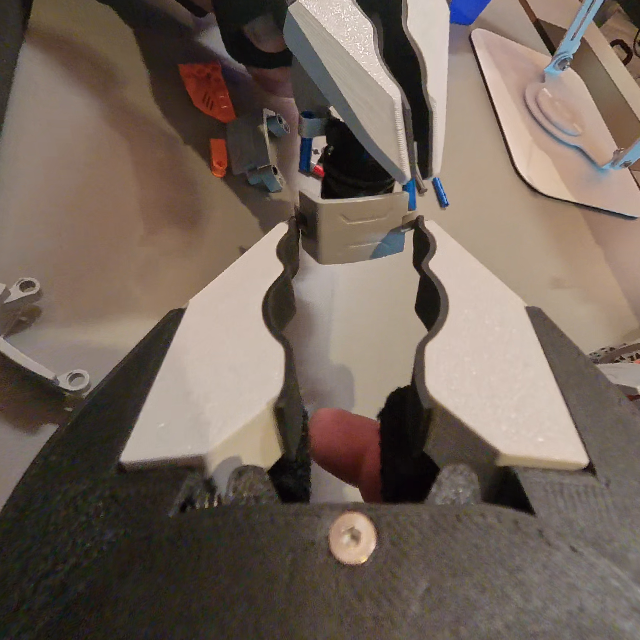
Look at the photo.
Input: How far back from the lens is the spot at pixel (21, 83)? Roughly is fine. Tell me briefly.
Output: The spot at pixel (21, 83) has a depth from the camera of 20 centimeters.
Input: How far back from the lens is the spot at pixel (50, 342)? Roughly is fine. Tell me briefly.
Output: The spot at pixel (50, 342) has a depth from the camera of 17 centimeters.
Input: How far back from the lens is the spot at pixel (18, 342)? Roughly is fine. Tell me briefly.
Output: The spot at pixel (18, 342) has a depth from the camera of 17 centimeters.
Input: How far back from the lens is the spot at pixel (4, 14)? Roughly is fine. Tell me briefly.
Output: The spot at pixel (4, 14) has a depth from the camera of 19 centimeters.
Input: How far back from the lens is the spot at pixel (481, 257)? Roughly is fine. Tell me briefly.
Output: The spot at pixel (481, 257) has a depth from the camera of 26 centimeters.
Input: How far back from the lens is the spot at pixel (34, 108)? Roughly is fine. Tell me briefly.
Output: The spot at pixel (34, 108) has a depth from the camera of 20 centimeters.
